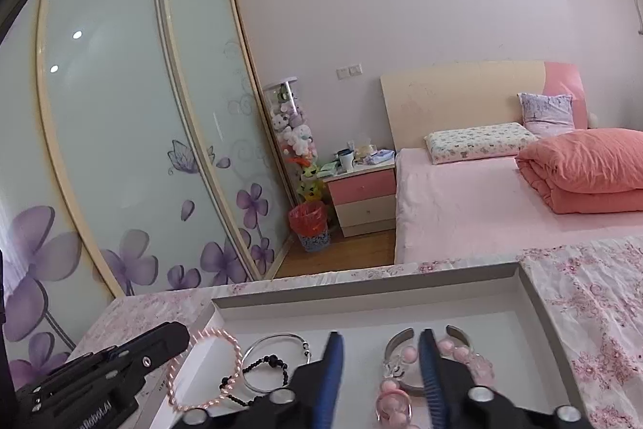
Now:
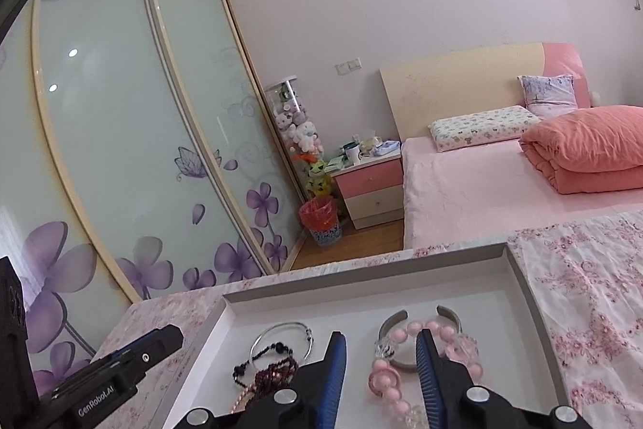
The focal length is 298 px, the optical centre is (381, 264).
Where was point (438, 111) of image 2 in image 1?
[435, 123]
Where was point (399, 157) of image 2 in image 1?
[393, 167]
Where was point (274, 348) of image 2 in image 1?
[267, 361]
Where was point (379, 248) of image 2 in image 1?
[369, 258]
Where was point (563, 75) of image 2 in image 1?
[563, 95]
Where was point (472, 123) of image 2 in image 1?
[469, 137]
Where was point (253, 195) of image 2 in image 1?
[243, 195]
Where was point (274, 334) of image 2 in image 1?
[266, 345]
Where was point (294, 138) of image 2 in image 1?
[289, 141]
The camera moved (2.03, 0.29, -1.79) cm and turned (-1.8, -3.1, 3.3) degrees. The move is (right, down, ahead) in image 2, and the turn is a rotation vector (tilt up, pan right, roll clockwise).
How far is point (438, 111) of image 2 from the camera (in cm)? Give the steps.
Match in image 1: (435, 123)
Lens distortion: too large to triangulate
Estimated depth ≈ 179.3 cm
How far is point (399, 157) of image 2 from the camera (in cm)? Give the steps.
Match in image 1: (393, 167)
Lens distortion: small
Corrected for the turn = (393, 167) rotated by (1.8, 3.1, -3.3) degrees = (403, 155)
Disparity in x = 403 - 399 = 4 px, too small to triangulate
Estimated depth ≈ 175.1 cm
